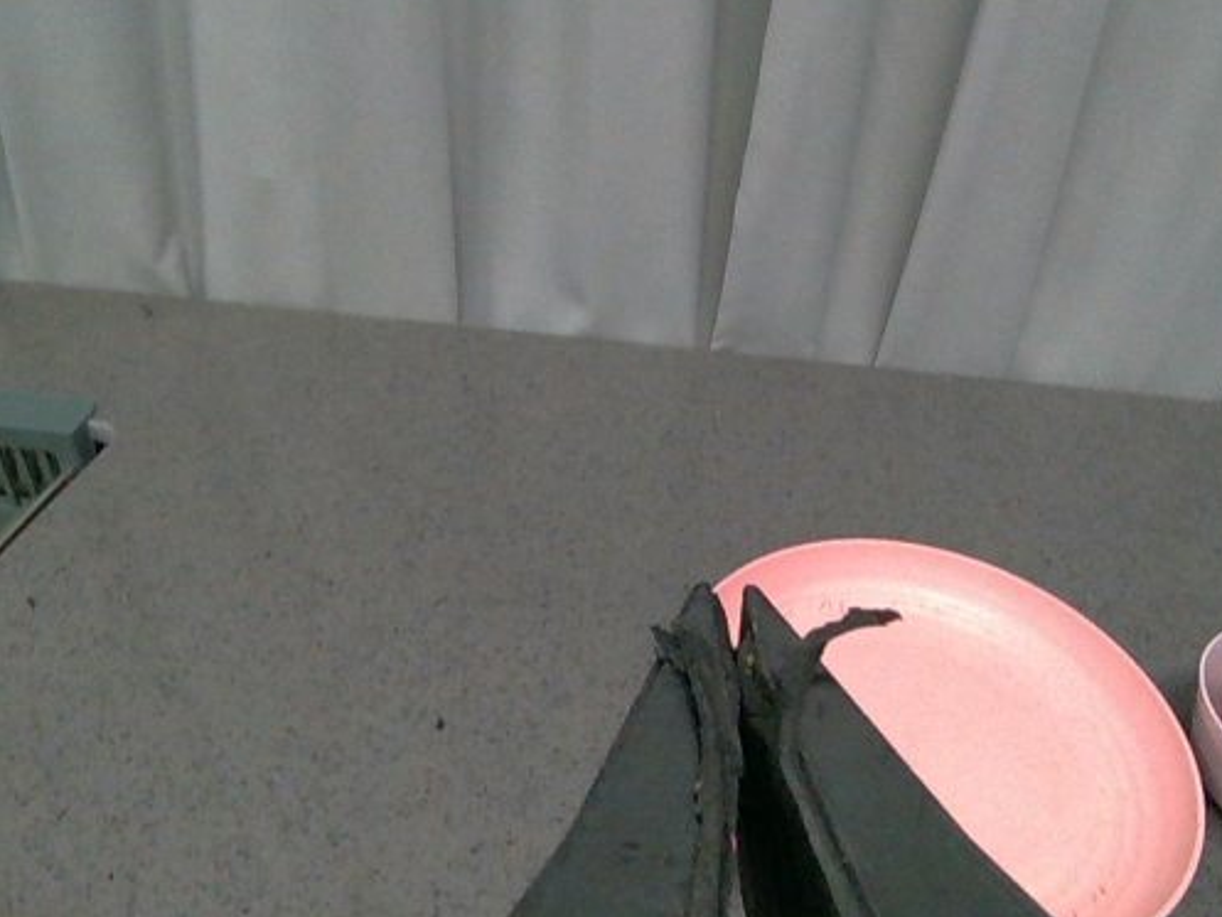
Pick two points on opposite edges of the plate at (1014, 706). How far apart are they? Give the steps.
True span ≈ 21.2 cm
Edges: (819, 544), (1190, 874)
Span in the image = √((1190 - 819)² + (874 - 544)²) = 497 px
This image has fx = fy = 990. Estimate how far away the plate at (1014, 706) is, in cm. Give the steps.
Distance = focal length × true span / span in the image = 990 × 21.2 / 497 = 42.2 cm
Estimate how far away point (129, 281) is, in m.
0.79
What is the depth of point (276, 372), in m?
0.69
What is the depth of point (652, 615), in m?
0.51
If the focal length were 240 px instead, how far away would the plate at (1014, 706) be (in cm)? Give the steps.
Distance = focal length × true span / span in the image = 240 × 21.2 / 497 = 10.2 cm
